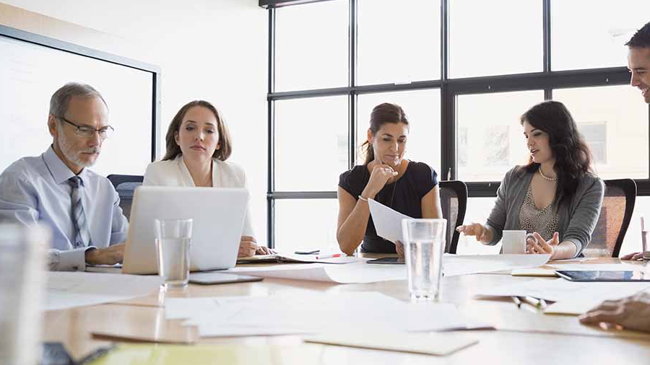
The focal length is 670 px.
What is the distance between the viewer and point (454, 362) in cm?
71

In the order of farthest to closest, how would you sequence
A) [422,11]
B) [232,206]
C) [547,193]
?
[422,11] → [547,193] → [232,206]

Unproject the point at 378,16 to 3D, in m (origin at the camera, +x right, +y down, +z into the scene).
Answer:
(0.46, -1.39, 5.71)

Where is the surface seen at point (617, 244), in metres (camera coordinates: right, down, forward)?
(1.29, 0.27, 2.87)

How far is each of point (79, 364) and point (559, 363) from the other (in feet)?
1.56

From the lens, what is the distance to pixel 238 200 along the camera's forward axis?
1.69m

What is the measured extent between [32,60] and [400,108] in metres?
2.13

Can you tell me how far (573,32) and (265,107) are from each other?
8.84 feet

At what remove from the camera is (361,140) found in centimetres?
564

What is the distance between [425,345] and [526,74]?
4.61 metres

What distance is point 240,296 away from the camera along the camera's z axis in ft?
4.06

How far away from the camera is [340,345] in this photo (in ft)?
2.60

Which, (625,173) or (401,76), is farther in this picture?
(401,76)

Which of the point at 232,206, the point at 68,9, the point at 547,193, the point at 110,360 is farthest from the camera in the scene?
the point at 68,9

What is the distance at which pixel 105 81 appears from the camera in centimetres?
450

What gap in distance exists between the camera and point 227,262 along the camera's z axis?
69.7 inches

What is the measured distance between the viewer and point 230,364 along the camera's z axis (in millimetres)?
629

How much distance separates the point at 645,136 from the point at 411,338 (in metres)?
4.43

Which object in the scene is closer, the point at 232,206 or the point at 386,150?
the point at 232,206

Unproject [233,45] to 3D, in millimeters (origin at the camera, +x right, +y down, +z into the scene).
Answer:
(-755, -1147, 5799)

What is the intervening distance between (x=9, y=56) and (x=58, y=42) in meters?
0.35

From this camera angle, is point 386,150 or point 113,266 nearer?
point 113,266

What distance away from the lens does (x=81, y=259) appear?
6.06 feet
